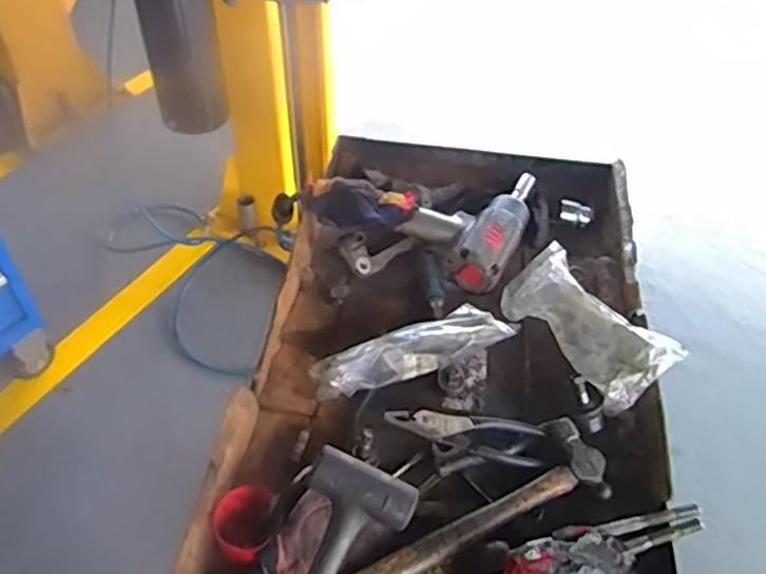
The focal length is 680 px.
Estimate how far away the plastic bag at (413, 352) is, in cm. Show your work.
Opposite edges: (317, 396), (508, 323)
True size: about 24.6 cm
Size in the image = sqrt((508 - 317)^2 + (396 - 323)^2) = 204 px
Distance from the camera = focal length * true size / size in the image = 680 * 24.6 / 204 = 82.0 cm
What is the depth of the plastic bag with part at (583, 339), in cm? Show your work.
Opposite edges: (526, 265), (651, 386)
True size: about 21.4 cm
Size in the image = sqrt((651 - 526)^2 + (386 - 265)^2) = 174 px
Distance from the camera = focal length * true size / size in the image = 680 * 21.4 / 174 = 83.6 cm
